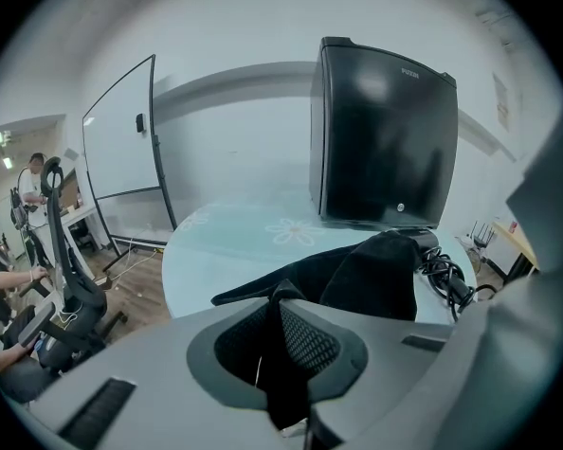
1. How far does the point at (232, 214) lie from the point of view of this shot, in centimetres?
About 47.8 cm from the camera.
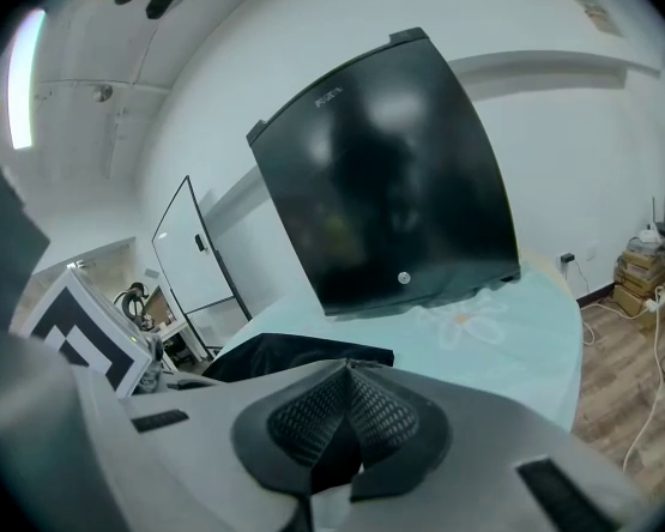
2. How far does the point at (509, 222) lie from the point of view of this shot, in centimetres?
About 20.4 cm from the camera.
